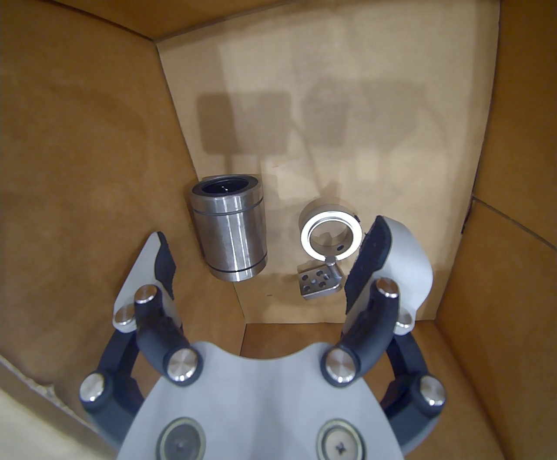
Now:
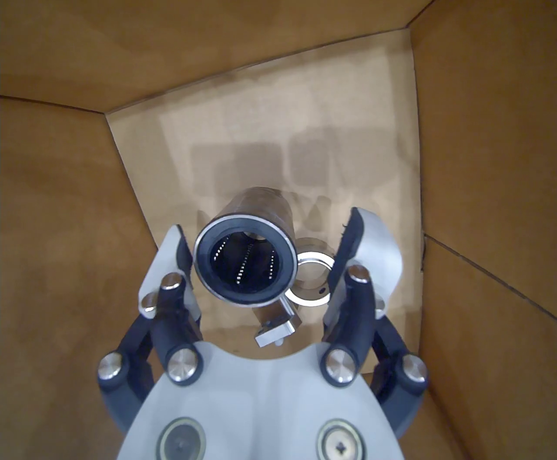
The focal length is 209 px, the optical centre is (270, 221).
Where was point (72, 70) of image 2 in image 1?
out of view
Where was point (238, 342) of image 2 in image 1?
[274, 287]
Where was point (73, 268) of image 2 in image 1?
[143, 205]
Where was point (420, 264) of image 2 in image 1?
[461, 227]
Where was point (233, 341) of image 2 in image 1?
[269, 286]
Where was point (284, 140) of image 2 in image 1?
[355, 83]
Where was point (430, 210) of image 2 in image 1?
[487, 173]
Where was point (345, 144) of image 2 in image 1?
[417, 94]
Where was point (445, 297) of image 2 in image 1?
[483, 258]
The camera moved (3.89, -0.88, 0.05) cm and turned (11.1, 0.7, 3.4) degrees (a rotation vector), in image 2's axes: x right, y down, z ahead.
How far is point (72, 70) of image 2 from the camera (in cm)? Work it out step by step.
Same point in image 1: out of view, so can't triangulate
Depth ≈ 8.8 cm
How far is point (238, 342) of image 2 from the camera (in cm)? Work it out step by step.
Same point in image 1: (274, 287)
Lens distortion: small
With the camera's turn undone = (274, 287) rotated by (-11.1, -0.7, -3.4) degrees = (277, 335)
Parallax in x = 277 - 238 = 39 px
Pixels from centre = 277 - 270 = 7 px
Depth = (focal length · move right - pixels from centre · move ahead) / parallax = (209 · 3.89 - 7 · 0.05) / 39 = (813.01 - 0.35) / 39 = 812.66 / 39 = 20.8 cm
